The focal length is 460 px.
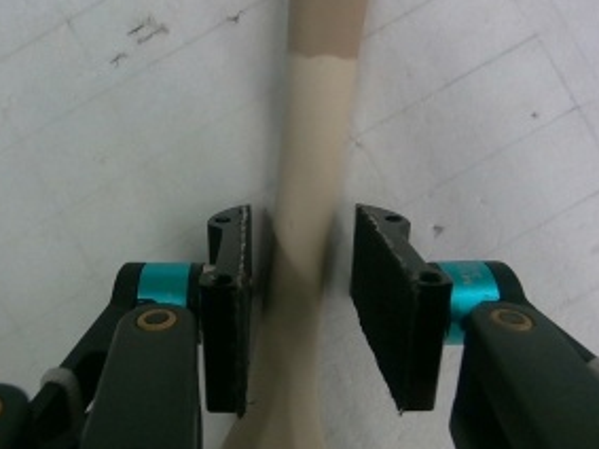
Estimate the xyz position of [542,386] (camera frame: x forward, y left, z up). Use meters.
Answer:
(0.056, -0.028, -0.019)

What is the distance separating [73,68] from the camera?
0.349 ft

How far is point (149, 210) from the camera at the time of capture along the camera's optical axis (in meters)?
0.108

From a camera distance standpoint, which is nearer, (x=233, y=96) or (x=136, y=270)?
(x=136, y=270)

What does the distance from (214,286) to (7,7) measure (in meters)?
0.094

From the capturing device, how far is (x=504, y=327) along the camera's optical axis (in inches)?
2.60

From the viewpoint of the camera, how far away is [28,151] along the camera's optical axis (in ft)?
0.347

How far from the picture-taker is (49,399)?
5.4cm

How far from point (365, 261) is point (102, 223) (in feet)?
0.207

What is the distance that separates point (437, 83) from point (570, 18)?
35mm

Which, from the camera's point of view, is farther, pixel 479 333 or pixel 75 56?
pixel 75 56

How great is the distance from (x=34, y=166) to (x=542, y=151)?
122 millimetres

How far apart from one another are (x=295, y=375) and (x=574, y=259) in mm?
72

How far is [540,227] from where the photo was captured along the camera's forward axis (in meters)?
0.114

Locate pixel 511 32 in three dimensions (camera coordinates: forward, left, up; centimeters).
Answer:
(11.3, -4.9, 4.5)

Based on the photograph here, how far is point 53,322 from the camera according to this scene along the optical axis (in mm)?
107

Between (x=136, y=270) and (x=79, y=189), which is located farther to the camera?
(x=79, y=189)

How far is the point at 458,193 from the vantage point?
0.370 feet

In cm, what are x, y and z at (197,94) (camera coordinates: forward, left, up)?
(10.8, 2.4, 3.1)

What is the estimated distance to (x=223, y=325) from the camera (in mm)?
66

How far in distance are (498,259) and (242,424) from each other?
0.070 m
